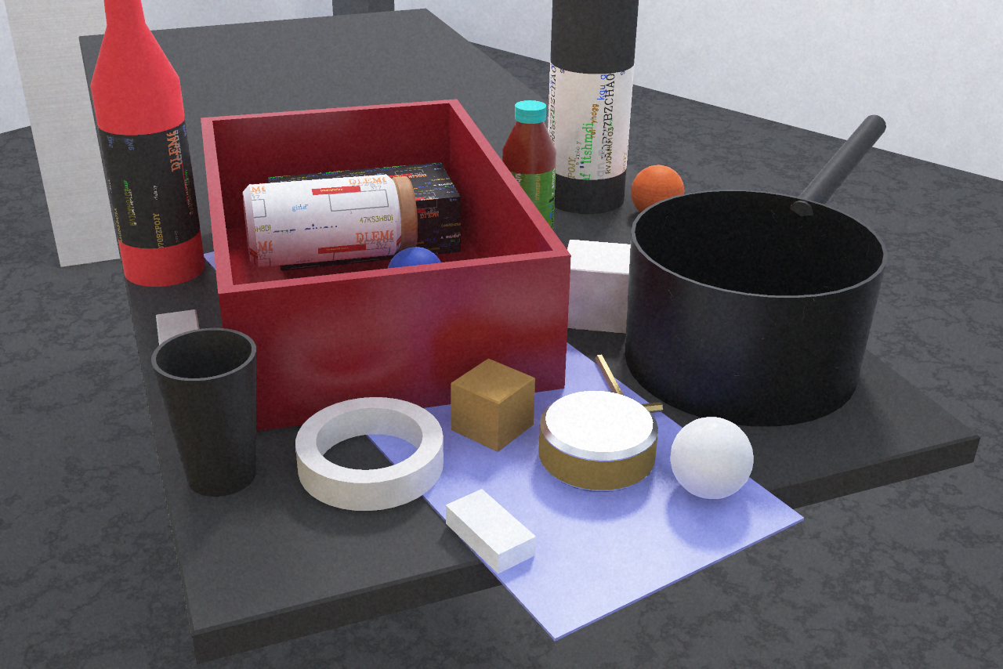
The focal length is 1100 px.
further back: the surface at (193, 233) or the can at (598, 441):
The surface at (193, 233)
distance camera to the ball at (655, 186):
1.150 metres
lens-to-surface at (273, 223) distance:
0.941 metres
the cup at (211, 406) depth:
0.721 metres
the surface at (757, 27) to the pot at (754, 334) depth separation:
2.622 metres
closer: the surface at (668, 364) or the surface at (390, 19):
The surface at (668, 364)
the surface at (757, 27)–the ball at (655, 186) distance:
2.500 metres
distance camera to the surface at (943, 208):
2.921 metres
